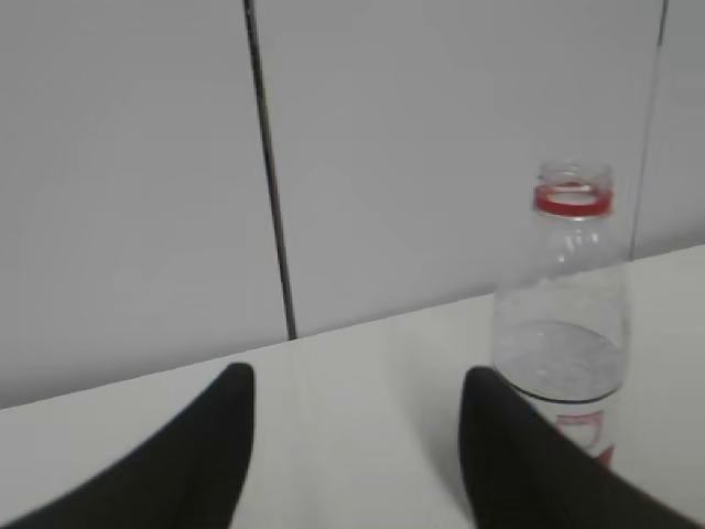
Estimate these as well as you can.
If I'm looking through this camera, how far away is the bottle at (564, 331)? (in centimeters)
23.4 centimetres.
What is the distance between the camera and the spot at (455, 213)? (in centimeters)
54.5 centimetres.
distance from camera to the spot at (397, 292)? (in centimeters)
55.8 centimetres.
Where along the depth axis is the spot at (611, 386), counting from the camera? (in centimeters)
23.9 centimetres.
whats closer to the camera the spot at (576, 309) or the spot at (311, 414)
The spot at (576, 309).
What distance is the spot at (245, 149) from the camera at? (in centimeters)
46.0 centimetres.
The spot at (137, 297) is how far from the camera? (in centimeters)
48.1 centimetres.
